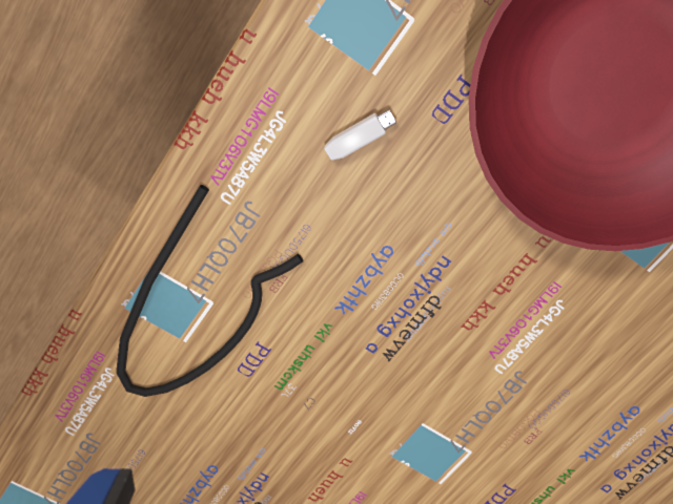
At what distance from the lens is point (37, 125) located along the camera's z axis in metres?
1.213

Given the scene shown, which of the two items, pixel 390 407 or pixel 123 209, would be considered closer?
pixel 390 407

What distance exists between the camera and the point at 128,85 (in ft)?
3.874

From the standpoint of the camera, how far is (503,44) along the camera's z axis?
32.4 cm

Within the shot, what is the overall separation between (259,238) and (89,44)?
2.954ft

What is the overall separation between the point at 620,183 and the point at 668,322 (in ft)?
0.333

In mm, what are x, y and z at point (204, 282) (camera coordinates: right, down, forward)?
(-74, 17, 404)

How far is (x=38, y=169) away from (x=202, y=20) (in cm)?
39.2

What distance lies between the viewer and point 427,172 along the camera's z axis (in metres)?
0.373

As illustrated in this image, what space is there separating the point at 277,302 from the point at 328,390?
6.7 cm

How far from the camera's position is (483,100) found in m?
0.327

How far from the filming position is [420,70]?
351mm

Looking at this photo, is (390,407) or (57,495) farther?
(57,495)

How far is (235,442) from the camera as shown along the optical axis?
0.452m

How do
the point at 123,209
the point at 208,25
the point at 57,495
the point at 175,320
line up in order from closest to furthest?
the point at 175,320
the point at 57,495
the point at 208,25
the point at 123,209

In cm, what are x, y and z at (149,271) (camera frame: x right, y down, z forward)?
(-10.3, 1.1, 39.7)

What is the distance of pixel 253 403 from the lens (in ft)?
1.441
